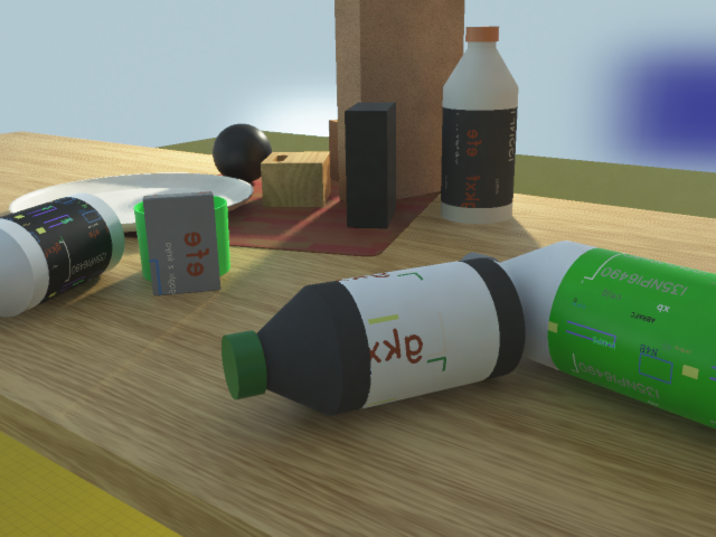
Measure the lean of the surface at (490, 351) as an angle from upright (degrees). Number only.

7

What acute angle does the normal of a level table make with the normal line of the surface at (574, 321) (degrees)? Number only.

77

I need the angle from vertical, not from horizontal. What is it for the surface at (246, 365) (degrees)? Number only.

24

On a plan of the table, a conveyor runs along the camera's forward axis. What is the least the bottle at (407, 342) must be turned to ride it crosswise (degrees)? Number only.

24

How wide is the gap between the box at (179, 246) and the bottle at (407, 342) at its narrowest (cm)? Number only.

16.1

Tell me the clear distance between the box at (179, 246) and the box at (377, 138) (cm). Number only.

17.6

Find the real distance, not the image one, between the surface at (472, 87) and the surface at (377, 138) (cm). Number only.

9.6

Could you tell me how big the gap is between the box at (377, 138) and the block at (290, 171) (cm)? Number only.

3.8

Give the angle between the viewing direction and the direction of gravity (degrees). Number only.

72

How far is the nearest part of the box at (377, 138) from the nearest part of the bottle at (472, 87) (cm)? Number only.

4.5

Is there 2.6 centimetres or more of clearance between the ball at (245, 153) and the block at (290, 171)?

Yes.

